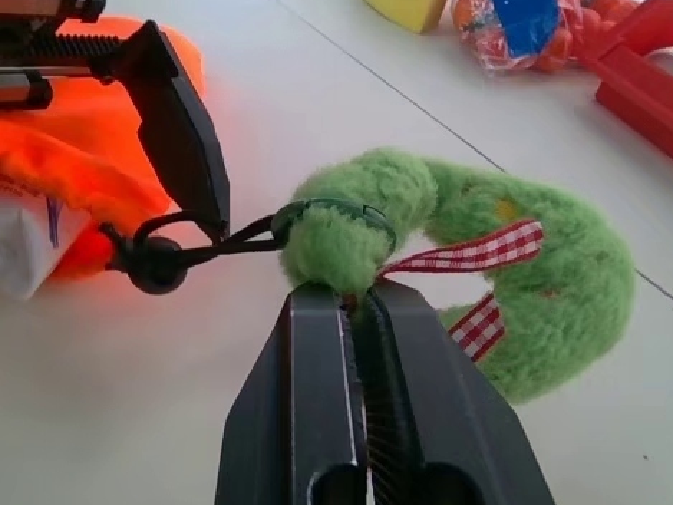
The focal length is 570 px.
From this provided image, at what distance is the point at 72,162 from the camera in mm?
169

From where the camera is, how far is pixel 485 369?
11.5 cm

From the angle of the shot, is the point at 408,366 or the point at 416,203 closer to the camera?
the point at 408,366

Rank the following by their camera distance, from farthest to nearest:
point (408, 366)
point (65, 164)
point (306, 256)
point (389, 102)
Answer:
point (389, 102), point (65, 164), point (306, 256), point (408, 366)

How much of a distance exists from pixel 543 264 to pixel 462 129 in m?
0.263

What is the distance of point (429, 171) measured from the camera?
12.5cm

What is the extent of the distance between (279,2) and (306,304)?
0.414 metres

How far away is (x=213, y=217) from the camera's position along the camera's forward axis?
175 millimetres

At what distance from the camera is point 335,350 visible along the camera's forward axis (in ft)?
0.235

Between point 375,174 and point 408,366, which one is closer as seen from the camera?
point 408,366

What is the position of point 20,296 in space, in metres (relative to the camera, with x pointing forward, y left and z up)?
(0.177, 0.103, -0.014)

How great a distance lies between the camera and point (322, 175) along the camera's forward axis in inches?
4.37

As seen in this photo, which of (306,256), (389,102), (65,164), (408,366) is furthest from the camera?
(389,102)

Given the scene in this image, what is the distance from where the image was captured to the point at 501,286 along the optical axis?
11.9 cm

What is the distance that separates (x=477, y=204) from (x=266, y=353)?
6.8cm

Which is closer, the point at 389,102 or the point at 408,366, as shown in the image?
the point at 408,366

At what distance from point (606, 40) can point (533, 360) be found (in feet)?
1.331

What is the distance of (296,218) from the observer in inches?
3.96

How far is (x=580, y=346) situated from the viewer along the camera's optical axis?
0.390 feet

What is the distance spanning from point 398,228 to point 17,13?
120 millimetres

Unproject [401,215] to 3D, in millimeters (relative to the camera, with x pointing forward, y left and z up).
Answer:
(114, -13, 7)

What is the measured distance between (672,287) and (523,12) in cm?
23.6

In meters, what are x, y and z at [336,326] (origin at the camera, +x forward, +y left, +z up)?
(0.077, 0.000, -0.010)
